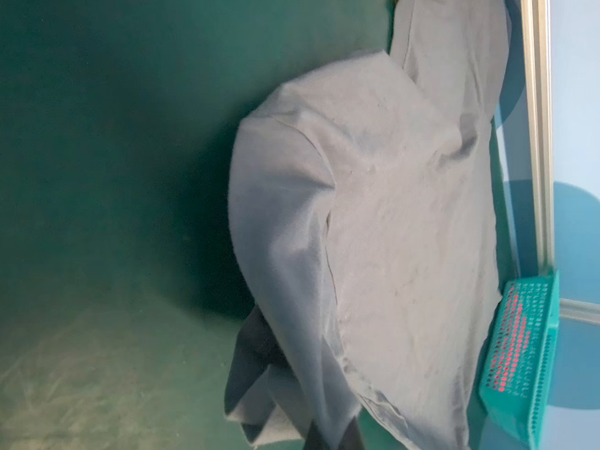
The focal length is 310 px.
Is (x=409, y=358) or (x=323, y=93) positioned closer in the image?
(x=323, y=93)

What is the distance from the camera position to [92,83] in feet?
0.48

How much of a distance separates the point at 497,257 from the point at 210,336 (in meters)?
0.64

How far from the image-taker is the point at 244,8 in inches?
7.45

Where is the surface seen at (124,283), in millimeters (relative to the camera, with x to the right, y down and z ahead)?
(-84, 27, 159)

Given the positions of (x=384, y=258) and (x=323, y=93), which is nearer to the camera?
(x=323, y=93)

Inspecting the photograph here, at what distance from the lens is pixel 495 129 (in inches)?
21.83

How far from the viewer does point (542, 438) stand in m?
0.65

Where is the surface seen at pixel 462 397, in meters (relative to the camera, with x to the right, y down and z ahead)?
(0.280, 0.276, 0.493)

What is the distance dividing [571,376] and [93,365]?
0.98 metres

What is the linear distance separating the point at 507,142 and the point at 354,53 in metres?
0.48

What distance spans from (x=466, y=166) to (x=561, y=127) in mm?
271

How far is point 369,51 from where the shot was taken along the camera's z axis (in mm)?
257

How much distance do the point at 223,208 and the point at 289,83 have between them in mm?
86

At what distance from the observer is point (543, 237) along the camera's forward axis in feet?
2.09

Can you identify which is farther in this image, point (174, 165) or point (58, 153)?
point (174, 165)

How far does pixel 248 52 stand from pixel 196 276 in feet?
0.42

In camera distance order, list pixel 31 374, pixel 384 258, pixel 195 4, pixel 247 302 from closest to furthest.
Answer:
pixel 31 374, pixel 195 4, pixel 247 302, pixel 384 258

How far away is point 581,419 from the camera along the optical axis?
62.7cm

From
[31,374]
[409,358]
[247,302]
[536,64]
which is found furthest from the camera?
[536,64]

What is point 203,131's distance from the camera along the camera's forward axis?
17.8 cm

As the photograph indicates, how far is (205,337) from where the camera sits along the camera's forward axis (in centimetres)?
18.8

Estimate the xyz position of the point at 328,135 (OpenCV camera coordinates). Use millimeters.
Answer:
(21, -58, 216)
